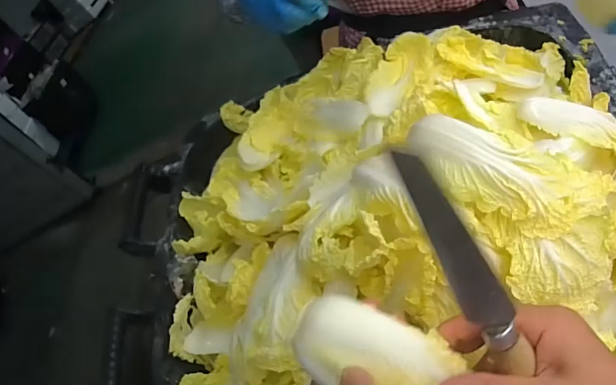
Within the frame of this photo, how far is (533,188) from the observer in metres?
0.287

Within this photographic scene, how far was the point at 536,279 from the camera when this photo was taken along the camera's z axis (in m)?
0.283

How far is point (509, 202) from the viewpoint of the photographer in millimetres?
293

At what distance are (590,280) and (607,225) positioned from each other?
0.141 feet

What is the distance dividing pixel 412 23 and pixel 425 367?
582mm

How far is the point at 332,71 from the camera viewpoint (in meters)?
0.581

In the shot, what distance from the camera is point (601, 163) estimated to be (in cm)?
37.9

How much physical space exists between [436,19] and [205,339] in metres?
0.558

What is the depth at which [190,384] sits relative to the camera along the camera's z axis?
49.5 cm

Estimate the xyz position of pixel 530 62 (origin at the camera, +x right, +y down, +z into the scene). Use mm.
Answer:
(244, -159, 464)

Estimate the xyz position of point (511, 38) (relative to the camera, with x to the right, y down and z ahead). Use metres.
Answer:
(0.263, -0.221, 0.556)

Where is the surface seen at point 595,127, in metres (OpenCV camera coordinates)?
(0.255, -0.070, 0.355)

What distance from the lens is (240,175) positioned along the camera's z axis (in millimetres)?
561

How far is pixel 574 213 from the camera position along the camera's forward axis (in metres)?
0.281

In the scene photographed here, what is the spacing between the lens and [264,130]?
58.3cm
